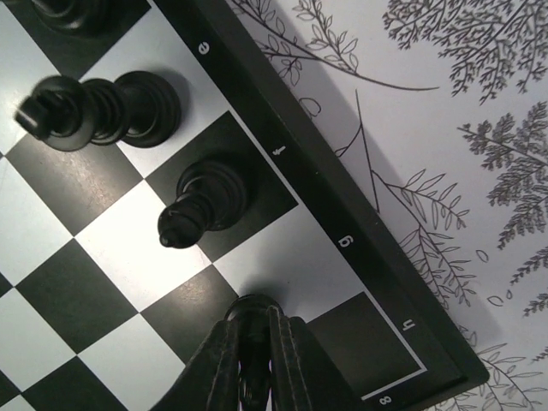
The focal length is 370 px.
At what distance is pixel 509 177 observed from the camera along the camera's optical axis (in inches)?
4.35

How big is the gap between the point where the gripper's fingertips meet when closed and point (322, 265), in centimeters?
2.7

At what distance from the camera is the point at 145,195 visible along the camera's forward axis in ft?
0.343

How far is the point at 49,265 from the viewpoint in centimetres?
11.4

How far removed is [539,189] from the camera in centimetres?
11.1

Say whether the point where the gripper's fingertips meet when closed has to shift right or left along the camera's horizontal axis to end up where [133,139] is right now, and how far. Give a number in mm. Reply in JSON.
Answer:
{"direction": "left", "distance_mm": 33}

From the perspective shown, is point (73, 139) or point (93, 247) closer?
point (73, 139)

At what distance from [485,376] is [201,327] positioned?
0.284 ft

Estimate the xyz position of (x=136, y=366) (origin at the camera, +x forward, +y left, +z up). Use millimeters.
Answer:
(122, 47, -55)

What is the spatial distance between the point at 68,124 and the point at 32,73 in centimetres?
5.4

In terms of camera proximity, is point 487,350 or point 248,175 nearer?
point 248,175

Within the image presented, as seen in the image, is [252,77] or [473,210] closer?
[252,77]

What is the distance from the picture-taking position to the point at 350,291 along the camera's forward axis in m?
0.107

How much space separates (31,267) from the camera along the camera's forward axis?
0.378 ft

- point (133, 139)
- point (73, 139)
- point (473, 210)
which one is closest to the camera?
point (73, 139)

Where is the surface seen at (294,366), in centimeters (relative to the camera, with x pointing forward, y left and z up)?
(6.6, -0.4, -2.9)

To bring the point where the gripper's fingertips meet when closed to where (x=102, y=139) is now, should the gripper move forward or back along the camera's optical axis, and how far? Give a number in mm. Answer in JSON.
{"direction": "back", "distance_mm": 23}

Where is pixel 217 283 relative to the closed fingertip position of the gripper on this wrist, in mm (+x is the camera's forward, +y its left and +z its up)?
(15, 14, 11)

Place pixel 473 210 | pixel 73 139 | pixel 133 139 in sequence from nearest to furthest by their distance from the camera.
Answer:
pixel 73 139 < pixel 133 139 < pixel 473 210

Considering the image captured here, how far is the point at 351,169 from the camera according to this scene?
11.4 centimetres

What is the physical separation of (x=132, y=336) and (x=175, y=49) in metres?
0.090

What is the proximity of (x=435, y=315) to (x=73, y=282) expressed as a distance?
0.367 feet

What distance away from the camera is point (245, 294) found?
11.0 cm

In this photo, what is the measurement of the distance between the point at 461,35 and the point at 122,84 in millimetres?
90

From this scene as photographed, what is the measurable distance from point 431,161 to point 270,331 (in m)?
0.070

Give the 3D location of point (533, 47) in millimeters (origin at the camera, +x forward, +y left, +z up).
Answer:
(101, -69, 42)

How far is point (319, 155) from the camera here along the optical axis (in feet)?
0.321
